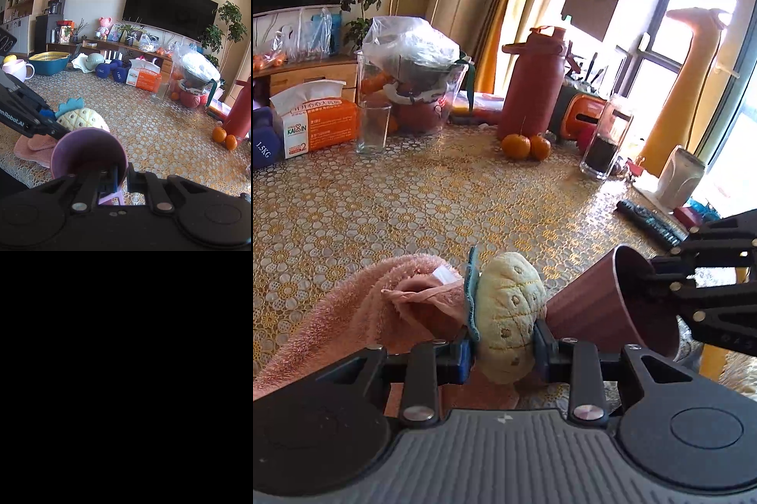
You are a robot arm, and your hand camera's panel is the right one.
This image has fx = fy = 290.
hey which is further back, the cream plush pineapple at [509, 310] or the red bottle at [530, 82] the red bottle
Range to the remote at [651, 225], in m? 0.440 m
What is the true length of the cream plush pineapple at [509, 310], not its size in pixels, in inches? 2.7 in
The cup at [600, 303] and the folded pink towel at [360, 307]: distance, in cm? 15.6 cm
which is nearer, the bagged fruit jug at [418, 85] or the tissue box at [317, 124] the tissue box
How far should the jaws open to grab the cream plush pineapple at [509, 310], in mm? 29 mm
